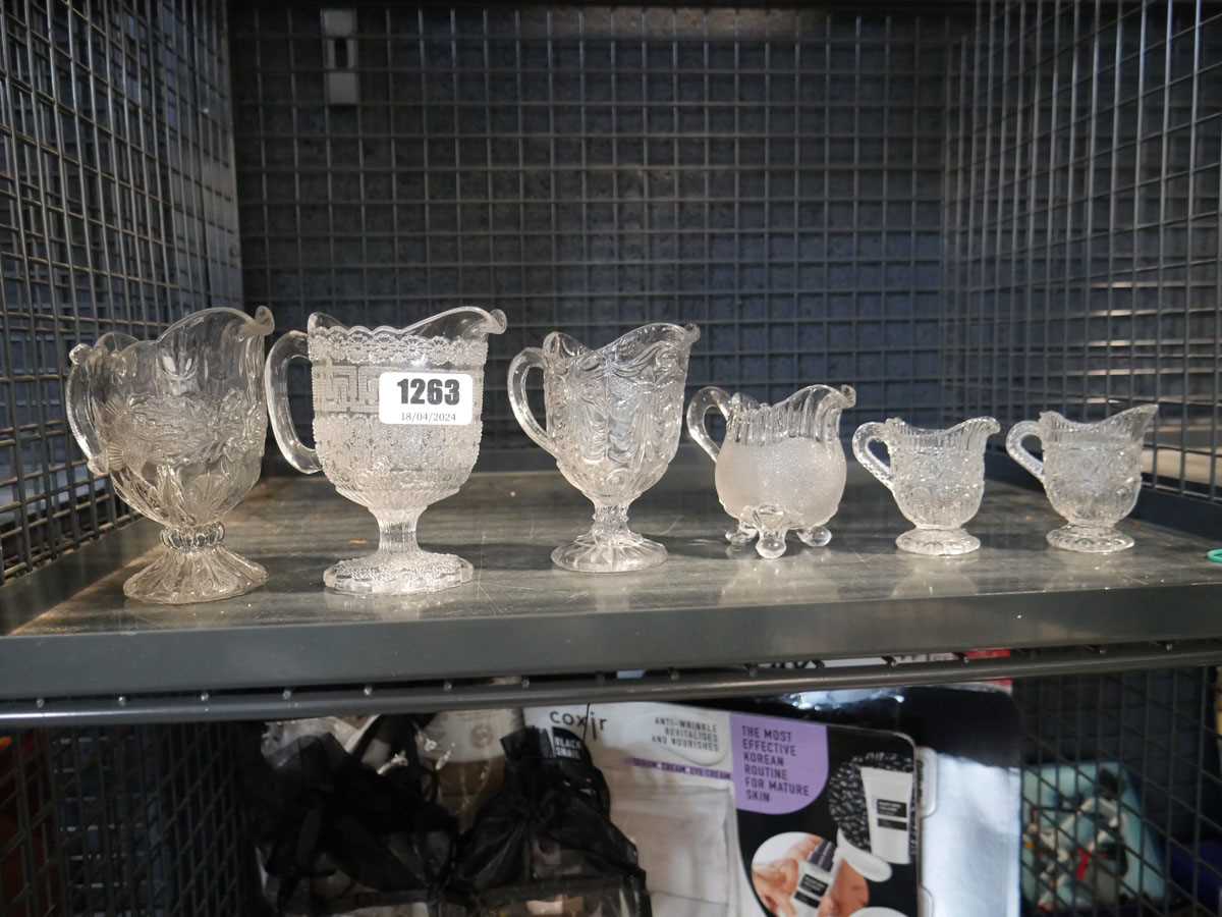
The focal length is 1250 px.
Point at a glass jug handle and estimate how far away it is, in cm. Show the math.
Pixel: (281, 401)
Edge pixels: (280, 338), (297, 470)
Apparent span = sqrt((297 - 280)^2 + (470 - 338)^2) = 133 px
True span ≈ 7.0 cm
Depth = focal length * true span / apparent span = 1250 * 7.0 / 133 = 65.8 cm
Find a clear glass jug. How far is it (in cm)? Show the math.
Pixel: (177, 441)
Edge pixels: (167, 329), (195, 600)
Apparent span = sqrt((195 - 167)^2 + (600 - 329)^2) = 272 px
True span ≈ 14.0 cm
Depth = focal length * true span / apparent span = 1250 * 14.0 / 272 = 64.3 cm
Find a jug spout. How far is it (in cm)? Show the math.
Pixel: (459, 324)
Edge pixels: (404, 329), (505, 319)
Apparent span = sqrt((505 - 404)^2 + (329 - 319)^2) = 101 px
True span ≈ 5.2 cm
Depth = focal length * true span / apparent span = 1250 * 5.2 / 101 = 64.4 cm
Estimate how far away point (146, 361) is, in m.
0.634
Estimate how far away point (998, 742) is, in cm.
87.1
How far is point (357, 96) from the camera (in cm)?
99.6
